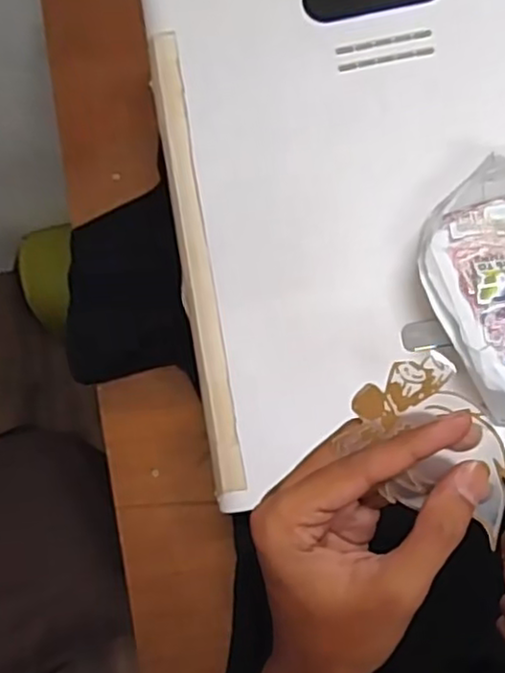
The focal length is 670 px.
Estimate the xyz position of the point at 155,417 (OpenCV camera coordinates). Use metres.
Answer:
(-0.104, 0.094, 0.761)

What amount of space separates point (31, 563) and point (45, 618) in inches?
3.58

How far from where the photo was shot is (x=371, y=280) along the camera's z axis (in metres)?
0.586

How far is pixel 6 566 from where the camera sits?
103.9 centimetres

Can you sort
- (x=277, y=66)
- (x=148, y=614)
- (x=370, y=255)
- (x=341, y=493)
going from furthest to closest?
(x=148, y=614) > (x=277, y=66) > (x=370, y=255) > (x=341, y=493)

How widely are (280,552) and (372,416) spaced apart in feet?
0.226

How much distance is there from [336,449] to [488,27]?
1.568ft

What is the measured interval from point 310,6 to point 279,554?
53.6 cm

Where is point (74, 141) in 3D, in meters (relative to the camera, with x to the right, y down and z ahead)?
(-0.192, -0.205, 0.870)

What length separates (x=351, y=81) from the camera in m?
0.635

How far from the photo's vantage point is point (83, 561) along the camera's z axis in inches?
41.91

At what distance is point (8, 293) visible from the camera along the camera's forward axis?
1820 mm

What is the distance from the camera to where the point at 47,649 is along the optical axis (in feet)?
3.361

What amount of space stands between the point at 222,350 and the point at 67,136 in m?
0.399

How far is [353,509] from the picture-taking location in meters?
0.299

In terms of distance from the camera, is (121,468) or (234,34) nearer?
(234,34)

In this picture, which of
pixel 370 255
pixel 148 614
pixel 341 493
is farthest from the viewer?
pixel 148 614

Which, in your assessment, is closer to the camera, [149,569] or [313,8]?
[313,8]

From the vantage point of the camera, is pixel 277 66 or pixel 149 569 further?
pixel 149 569

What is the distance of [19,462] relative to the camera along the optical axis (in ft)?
3.475

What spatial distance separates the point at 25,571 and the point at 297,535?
2.954ft

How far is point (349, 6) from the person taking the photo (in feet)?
2.146

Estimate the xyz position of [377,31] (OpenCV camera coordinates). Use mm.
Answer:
(112, -252, 642)
